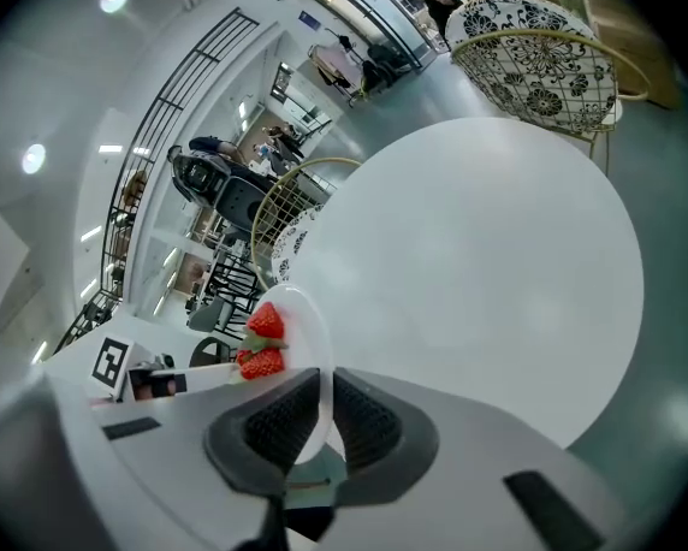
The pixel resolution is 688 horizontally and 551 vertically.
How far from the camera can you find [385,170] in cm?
30.5

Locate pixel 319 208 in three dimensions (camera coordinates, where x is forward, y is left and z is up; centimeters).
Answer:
(68.0, 9.3, 25.9)

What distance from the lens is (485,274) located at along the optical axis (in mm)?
142

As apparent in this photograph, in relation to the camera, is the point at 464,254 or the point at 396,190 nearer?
the point at 464,254

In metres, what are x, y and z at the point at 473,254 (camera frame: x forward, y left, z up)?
(0.157, -0.124, 0.021)

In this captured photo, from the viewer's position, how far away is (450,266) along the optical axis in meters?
0.17

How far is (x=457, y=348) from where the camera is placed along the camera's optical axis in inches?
5.35

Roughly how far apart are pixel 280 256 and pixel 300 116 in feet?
18.41

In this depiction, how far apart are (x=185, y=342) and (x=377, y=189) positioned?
13.172 feet

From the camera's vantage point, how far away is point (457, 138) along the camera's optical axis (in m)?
0.21

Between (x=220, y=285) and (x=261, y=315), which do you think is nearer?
(x=261, y=315)

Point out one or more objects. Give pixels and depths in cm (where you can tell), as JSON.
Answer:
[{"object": "table", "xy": [474, 255], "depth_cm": 15.6}, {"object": "plate", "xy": [308, 335]}]

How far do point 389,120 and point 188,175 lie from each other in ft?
8.33

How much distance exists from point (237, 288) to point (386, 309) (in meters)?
2.72

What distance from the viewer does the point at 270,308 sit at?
142 mm

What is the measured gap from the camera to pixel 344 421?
0.284ft

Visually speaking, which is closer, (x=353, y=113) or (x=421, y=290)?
(x=421, y=290)

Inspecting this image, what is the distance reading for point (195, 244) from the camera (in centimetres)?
348.8
